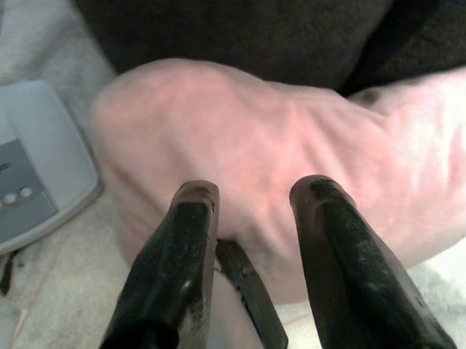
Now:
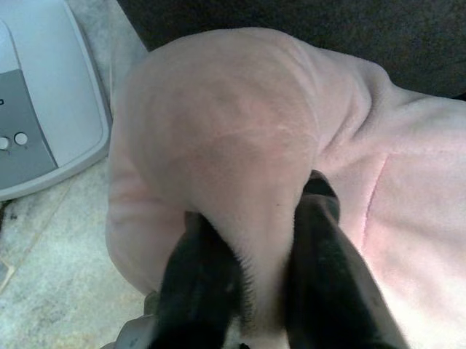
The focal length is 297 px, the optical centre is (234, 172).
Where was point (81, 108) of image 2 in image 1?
[72, 161]
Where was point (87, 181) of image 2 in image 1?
[84, 221]
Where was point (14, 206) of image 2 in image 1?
[20, 256]
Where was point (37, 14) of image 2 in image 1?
[26, 96]
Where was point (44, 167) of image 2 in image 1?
[46, 213]
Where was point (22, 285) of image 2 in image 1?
[36, 324]
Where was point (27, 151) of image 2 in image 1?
[31, 202]
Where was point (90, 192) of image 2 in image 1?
[87, 230]
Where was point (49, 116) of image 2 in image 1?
[47, 171]
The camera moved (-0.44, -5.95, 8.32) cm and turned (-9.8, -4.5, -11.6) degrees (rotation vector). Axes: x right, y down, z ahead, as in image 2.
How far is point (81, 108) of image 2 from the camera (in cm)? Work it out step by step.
In image 1: (72, 161)
Lens distortion: small
Corrected for the turn = (72, 161) rotated by (9.8, 4.5, 11.6) degrees = (107, 81)
Shift in y = 81 − 108 = -27 px
Pixels from centre = 81 − 172 = -91 px
Depth = (focal length × move down − pixels from centre × move ahead) ÷ shift = (297 × (-5.95) − (-91) × 8.32) ÷ (-27) = (-1767.15 − (-757.12)) ÷ (-27) = -1010.03 ÷ (-27) = 37.4 cm
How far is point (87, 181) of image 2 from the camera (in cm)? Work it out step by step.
In image 1: (84, 221)
Lens distortion: small
Corrected for the turn = (84, 221) rotated by (9.8, 4.5, 11.6) degrees = (111, 142)
Shift in y = 142 − 181 = -39 px
Pixels from centre = 142 − 172 = -30 px
Depth = (focal length × move down − pixels from centre × move ahead) ÷ shift = (297 × (-5.95) − (-30) × 8.32) ÷ (-39) = (-1767.15 − (-249.6)) ÷ (-39) = -1517.55 ÷ (-39) = 38.9 cm
